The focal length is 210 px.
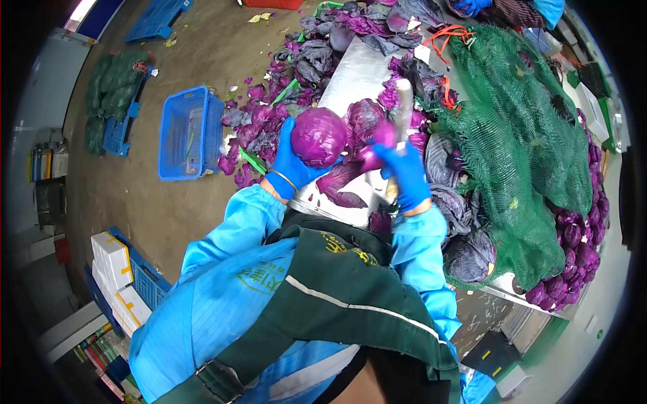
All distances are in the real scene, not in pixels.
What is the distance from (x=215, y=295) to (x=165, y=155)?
1.418 meters

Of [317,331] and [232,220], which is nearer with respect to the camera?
[317,331]

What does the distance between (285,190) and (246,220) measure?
3.52 inches

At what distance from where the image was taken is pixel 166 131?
1.050 m

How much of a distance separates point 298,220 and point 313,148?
181 mm

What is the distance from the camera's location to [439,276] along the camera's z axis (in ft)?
0.981

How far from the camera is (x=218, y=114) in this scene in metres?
1.194

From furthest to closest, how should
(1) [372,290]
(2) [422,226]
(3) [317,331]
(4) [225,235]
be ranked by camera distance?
(4) [225,235] > (2) [422,226] > (1) [372,290] > (3) [317,331]

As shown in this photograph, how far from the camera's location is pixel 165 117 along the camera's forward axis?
3.318 ft

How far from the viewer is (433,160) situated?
0.461m

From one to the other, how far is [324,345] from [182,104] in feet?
5.307

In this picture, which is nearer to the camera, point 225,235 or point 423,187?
point 423,187

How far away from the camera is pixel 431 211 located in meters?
0.294

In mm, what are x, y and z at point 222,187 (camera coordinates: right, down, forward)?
(-695, -84, 1351)

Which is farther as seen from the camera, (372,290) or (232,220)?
(232,220)

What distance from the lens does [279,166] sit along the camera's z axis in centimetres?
36.0

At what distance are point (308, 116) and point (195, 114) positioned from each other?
1419 mm

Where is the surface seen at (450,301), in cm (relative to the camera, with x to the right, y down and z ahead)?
(22.3, 17.7, 27.4)

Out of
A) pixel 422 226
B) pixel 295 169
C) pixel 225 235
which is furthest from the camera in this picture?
pixel 295 169

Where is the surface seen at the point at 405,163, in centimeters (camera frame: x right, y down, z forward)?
(12.7, -5.4, 28.9)

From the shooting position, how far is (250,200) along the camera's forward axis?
336 millimetres

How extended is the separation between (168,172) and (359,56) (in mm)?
1381

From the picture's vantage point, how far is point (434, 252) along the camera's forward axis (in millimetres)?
290
